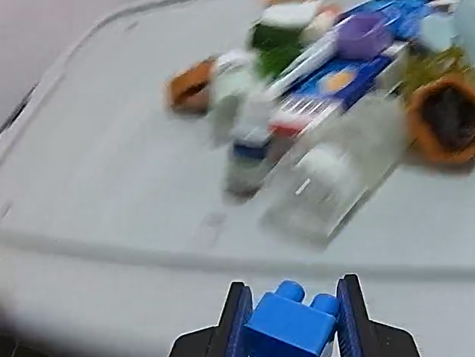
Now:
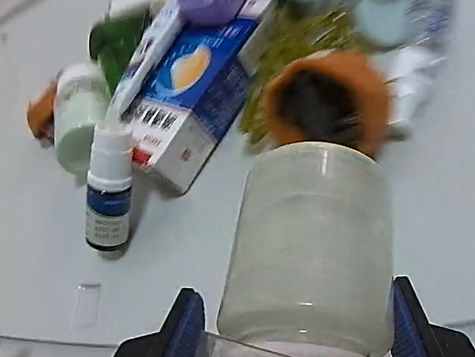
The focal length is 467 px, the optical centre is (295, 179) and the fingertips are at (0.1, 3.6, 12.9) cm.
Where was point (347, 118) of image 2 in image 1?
[466, 129]
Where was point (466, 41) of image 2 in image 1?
out of view
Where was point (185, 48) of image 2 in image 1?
[333, 68]
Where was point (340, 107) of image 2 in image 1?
[463, 120]
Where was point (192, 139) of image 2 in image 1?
[335, 126]
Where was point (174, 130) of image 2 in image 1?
[322, 117]
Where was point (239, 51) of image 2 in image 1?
[376, 76]
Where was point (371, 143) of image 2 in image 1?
out of view
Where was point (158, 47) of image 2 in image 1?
[311, 62]
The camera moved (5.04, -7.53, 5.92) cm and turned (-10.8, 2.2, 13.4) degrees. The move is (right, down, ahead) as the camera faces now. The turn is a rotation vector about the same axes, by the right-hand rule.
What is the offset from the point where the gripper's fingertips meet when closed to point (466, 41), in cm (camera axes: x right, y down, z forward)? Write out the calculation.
Match in image 1: out of view, so can't triangulate
Estimated depth ≈ 21.4 cm
Right of the camera ≈ 8.5 cm
Down from the camera ≈ -6.9 cm
From the fingertips = (right, down, depth) - fingertips = (8.5, -6.9, 21.4) - (0.1, 3.6, 12.9) = (8.4, -10.5, 8.5) cm
If I closed now, would that point be between the fingertips? no
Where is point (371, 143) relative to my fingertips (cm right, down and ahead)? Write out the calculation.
Match in image 1: out of view, so can't triangulate
Estimated depth ≈ 18.6 cm
Right of the camera = (x - centre x) × depth / focal length = (371 - 295) × 18.6 / 467 = 3.0 cm
Down from the camera = (y - centre y) × depth / focal length = (143 - 179) × 18.6 / 467 = -1.4 cm
From the fingertips = (right, down, depth) - fingertips = (3.0, -1.4, 18.6) - (0.1, 3.6, 12.9) = (2.9, -5.0, 5.7) cm
If I closed now, would that point be between the fingertips? no
